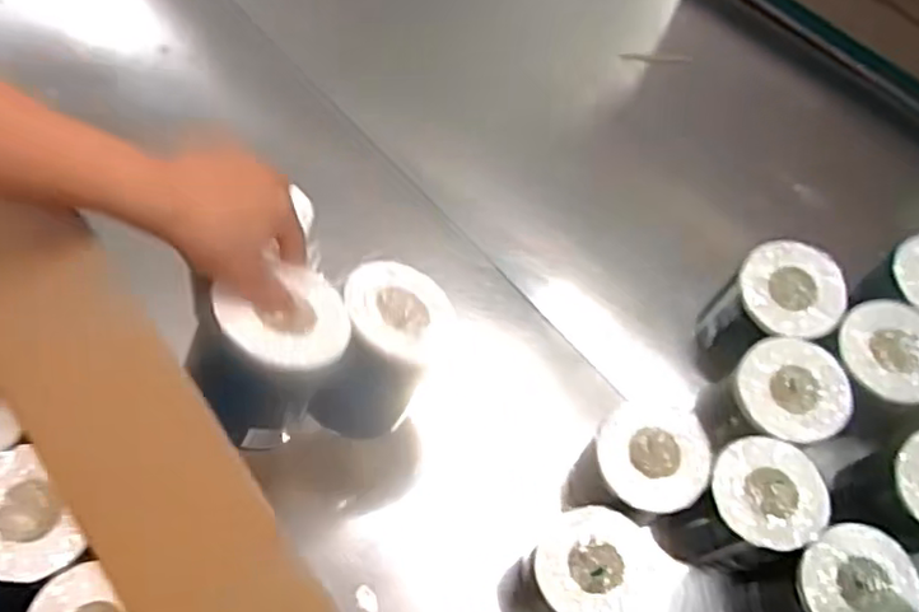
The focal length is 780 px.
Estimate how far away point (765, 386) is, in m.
0.655
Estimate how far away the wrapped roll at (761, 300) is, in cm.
74.0
